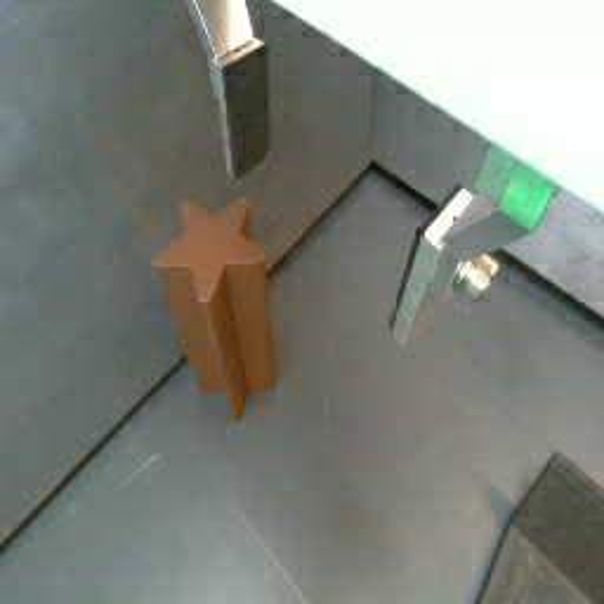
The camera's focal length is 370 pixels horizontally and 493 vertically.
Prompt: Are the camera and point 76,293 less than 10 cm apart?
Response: No

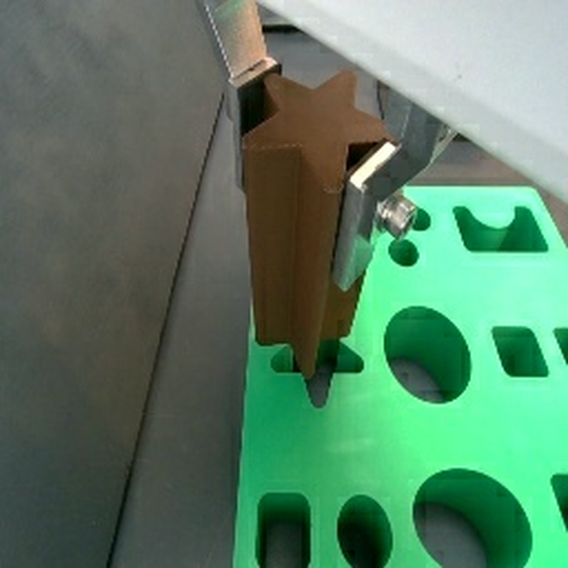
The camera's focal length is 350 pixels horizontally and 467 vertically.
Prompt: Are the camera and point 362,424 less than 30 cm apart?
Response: Yes

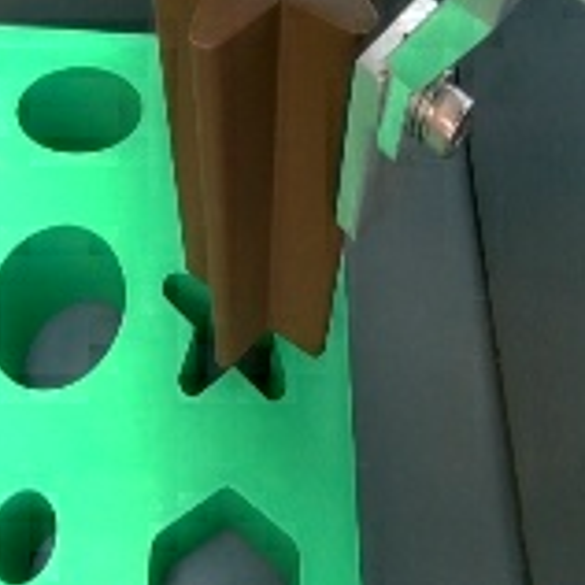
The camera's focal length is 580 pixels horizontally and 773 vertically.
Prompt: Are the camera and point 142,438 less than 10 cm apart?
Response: No

